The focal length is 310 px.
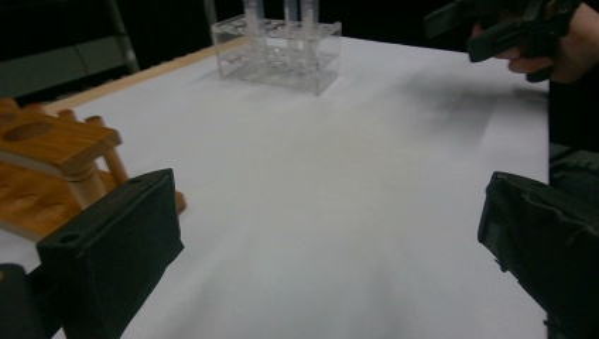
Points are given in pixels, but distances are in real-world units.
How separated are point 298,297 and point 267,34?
1.081ft

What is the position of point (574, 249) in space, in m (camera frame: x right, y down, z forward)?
(0.055, 0.016, 0.061)

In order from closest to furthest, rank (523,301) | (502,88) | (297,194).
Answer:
1. (523,301)
2. (297,194)
3. (502,88)

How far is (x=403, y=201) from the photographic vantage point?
9.39 inches

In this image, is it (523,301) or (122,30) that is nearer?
(523,301)

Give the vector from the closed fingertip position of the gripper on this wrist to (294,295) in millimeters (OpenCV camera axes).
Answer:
(-12, 65, 64)

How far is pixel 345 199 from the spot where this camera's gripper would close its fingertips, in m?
0.132

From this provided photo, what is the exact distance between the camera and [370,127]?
332mm

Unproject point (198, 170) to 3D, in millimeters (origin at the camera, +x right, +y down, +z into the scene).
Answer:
(-91, 0, 277)

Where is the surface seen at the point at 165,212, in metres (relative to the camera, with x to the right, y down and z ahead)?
(-0.035, 0.011, 0.080)

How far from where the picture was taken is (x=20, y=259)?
0.206 meters

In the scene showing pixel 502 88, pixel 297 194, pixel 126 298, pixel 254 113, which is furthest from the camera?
pixel 502 88

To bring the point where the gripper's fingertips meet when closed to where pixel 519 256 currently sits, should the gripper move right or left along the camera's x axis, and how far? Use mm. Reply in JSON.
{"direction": "right", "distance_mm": 44}

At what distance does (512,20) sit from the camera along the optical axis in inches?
10.83

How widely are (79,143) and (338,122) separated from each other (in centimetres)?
24.7

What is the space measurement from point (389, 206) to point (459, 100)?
0.224m

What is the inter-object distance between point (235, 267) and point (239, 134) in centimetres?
16.6

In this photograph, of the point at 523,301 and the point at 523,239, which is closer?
the point at 523,239

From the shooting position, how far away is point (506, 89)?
1.307ft

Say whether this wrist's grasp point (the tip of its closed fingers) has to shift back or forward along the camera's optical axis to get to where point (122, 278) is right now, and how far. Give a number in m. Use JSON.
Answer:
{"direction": "back", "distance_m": 0.049}

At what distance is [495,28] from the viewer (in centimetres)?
27.3

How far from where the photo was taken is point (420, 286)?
7.04 inches

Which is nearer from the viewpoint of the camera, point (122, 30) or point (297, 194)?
point (297, 194)

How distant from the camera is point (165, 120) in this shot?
35.5cm

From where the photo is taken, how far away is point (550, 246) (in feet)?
0.216

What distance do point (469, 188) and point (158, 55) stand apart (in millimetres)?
2517

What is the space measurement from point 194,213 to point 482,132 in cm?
29.1
